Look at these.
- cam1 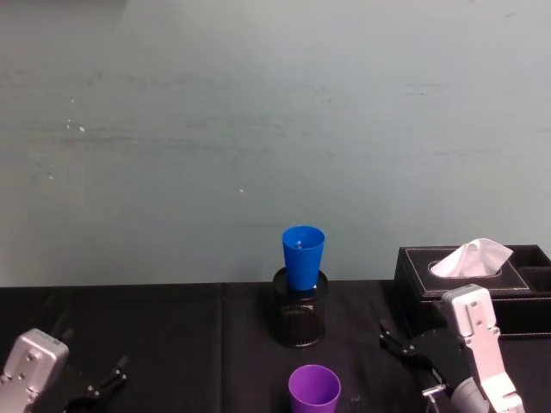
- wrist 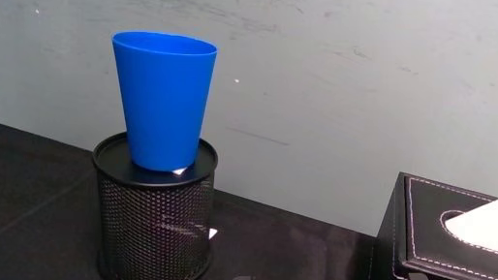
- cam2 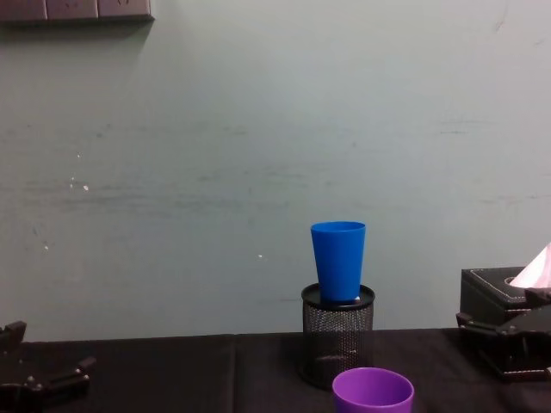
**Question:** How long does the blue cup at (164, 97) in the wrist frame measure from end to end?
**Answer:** around 9.4 cm

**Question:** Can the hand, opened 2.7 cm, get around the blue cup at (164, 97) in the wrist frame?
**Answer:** no

